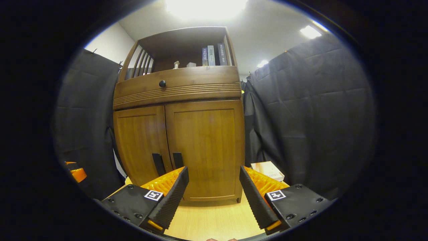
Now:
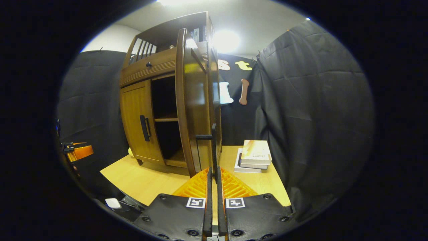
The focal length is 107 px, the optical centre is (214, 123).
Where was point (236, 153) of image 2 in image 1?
hidden
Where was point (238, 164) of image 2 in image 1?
hidden
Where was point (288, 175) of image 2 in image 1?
hidden
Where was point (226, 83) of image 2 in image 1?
hidden
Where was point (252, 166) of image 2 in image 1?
hidden
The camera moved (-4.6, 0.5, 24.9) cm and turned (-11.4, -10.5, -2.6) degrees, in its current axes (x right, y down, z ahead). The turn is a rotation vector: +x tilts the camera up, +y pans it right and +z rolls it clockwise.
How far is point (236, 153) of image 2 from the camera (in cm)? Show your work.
Match in image 1: hidden, so can't triangulate
Estimated depth ≈ 36.1 cm
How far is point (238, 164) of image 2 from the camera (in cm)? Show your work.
Match in image 1: hidden, so can't triangulate
Estimated depth ≈ 26.8 cm
